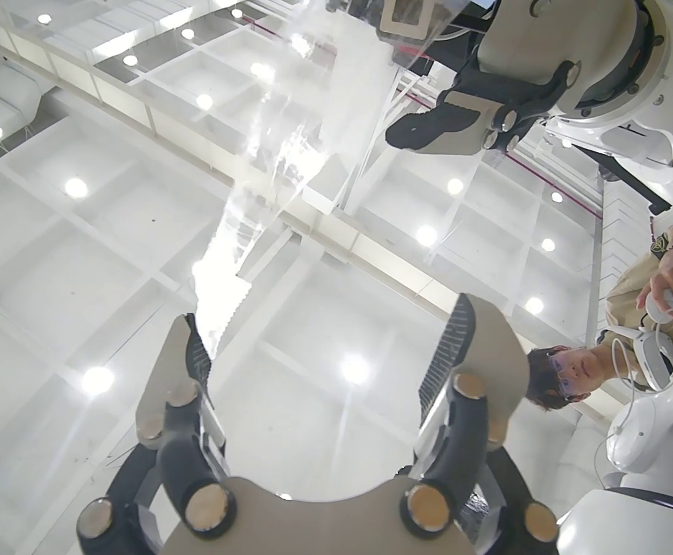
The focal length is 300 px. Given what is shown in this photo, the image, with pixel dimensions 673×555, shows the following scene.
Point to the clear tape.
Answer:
(268, 171)

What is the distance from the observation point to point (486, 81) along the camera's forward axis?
0.143 metres

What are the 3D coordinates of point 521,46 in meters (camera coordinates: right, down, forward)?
(0.084, -0.105, 0.135)

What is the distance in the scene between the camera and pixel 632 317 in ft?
2.521

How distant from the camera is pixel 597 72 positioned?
14.5 centimetres

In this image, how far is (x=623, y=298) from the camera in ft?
2.668

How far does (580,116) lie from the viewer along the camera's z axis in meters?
0.194

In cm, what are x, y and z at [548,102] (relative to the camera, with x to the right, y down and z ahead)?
(10.0, -8.2, 14.1)

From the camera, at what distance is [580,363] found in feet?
2.549

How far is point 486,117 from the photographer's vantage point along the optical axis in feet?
0.474

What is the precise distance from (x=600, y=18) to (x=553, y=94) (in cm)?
4.0

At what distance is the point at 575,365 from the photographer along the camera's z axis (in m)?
0.776

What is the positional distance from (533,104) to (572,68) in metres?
0.023
